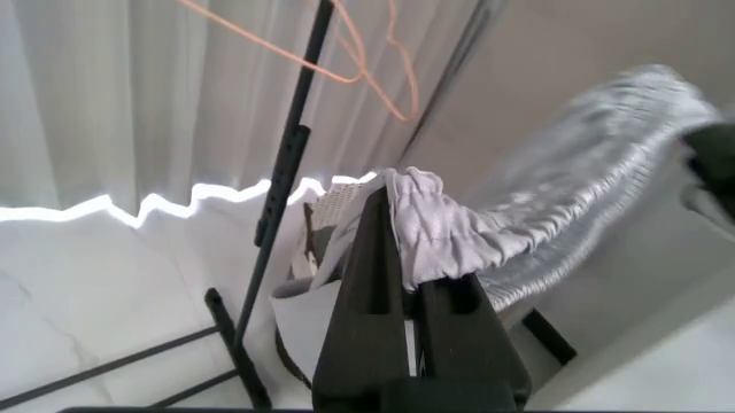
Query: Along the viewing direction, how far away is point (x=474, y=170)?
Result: 57.5 in.
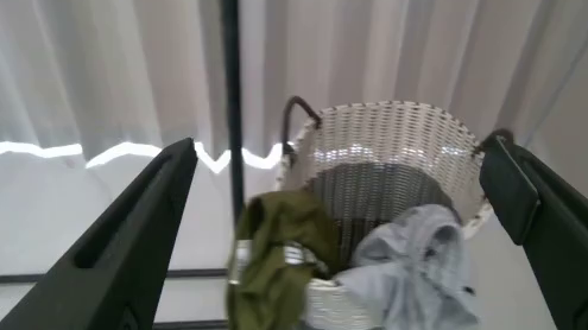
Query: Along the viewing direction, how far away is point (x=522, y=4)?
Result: 44.5 in.
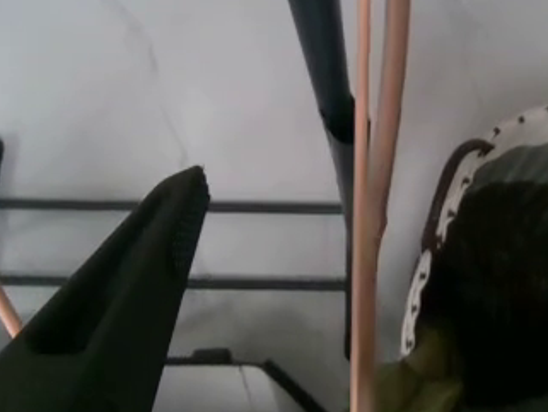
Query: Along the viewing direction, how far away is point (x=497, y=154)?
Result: 26.2 in.
